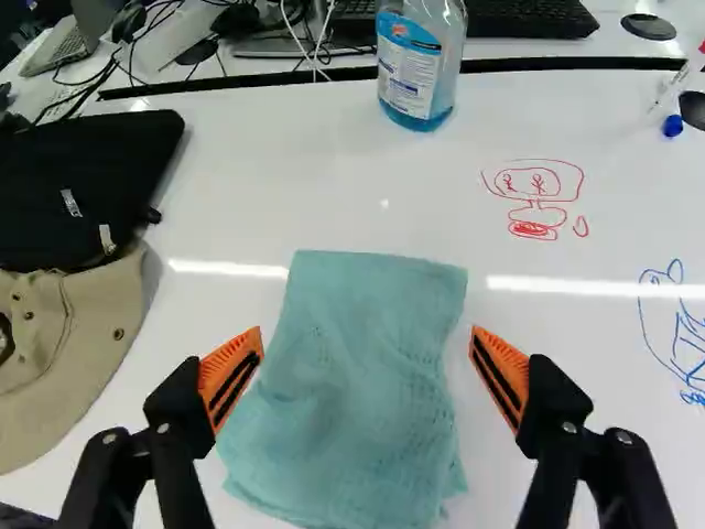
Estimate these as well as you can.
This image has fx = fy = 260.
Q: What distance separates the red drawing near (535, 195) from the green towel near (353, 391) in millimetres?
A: 296 mm
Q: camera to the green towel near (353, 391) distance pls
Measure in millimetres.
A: 213 mm
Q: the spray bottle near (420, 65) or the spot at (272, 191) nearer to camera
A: The spray bottle near (420, 65)
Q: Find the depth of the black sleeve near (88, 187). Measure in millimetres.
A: 316 mm
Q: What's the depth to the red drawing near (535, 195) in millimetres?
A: 306 mm
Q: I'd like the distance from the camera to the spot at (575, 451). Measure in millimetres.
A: 95 mm
